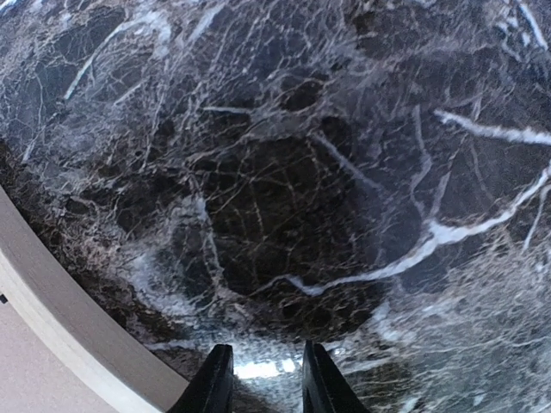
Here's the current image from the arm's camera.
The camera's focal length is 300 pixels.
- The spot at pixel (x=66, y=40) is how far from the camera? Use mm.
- 101 mm
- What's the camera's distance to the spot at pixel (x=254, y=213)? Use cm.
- 10 cm
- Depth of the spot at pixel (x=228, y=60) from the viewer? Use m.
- 0.10 m
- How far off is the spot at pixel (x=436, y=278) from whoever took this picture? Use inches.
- 4 in
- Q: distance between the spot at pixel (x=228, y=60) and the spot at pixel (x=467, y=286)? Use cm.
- 13 cm
